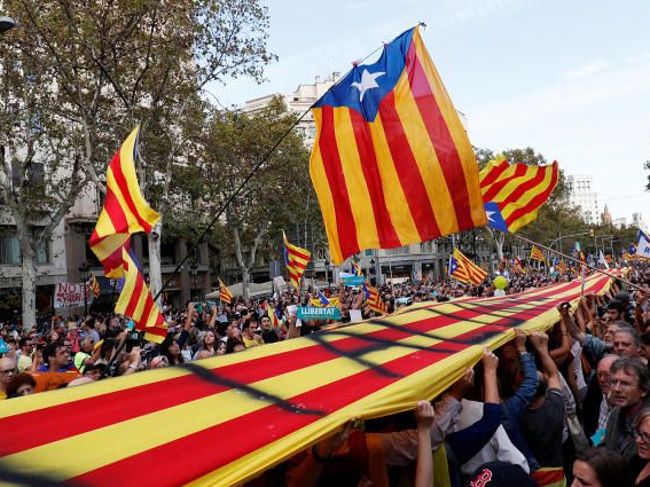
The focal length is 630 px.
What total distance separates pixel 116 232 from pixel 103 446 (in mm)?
5907

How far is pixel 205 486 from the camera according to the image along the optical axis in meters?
2.09

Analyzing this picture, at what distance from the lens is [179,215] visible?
39.9m

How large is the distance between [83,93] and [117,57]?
5.37 m

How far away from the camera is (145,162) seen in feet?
84.1

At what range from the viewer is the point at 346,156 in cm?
652

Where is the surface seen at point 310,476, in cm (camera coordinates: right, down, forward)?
(-8, 113, 310)

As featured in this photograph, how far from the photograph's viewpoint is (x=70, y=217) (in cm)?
3667

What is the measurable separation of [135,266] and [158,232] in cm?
1298

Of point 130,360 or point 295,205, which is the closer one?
point 130,360

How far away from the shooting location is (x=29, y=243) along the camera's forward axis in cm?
2580

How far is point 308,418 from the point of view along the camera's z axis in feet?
9.00

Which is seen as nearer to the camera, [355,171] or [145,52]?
[355,171]

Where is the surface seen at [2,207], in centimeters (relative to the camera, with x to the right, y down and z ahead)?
(-1672, -185, 3204)

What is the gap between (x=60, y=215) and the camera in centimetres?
2566

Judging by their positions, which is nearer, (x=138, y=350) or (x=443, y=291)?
(x=138, y=350)

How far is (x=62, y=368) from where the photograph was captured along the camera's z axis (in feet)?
31.7

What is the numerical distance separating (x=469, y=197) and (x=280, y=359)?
3.09 metres

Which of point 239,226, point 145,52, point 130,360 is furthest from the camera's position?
point 239,226

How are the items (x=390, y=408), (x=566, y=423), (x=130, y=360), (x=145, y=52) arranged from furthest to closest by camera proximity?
(x=145, y=52) → (x=130, y=360) → (x=566, y=423) → (x=390, y=408)

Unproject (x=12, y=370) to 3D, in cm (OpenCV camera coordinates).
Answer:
(-370, 150, 734)

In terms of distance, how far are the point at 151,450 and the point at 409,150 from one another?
4761 mm

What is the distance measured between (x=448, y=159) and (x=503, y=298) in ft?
13.8
